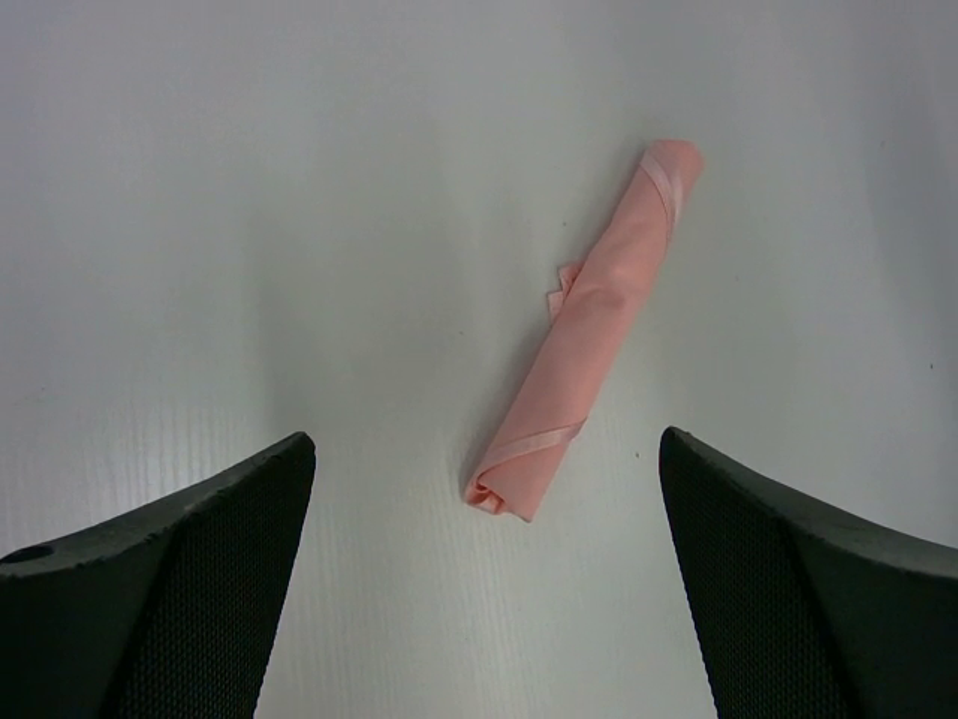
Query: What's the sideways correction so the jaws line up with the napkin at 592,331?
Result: Roughly 2.4 inches right.
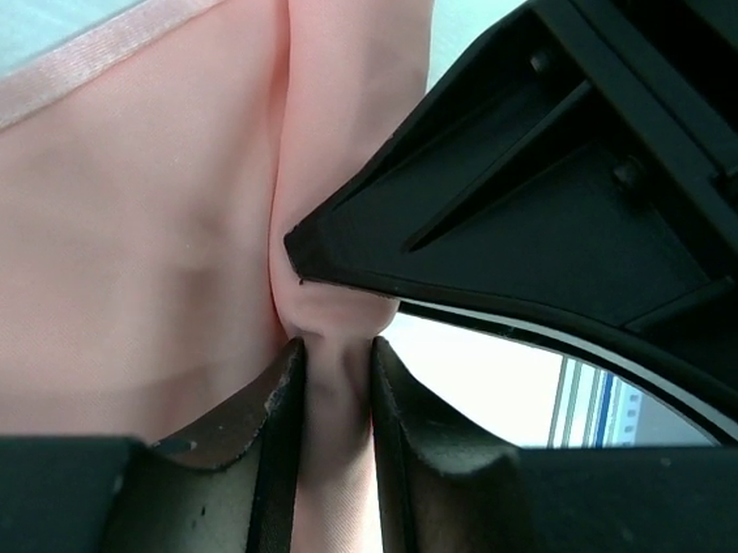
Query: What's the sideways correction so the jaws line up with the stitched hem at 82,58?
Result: Roughly 2.0 inches left.
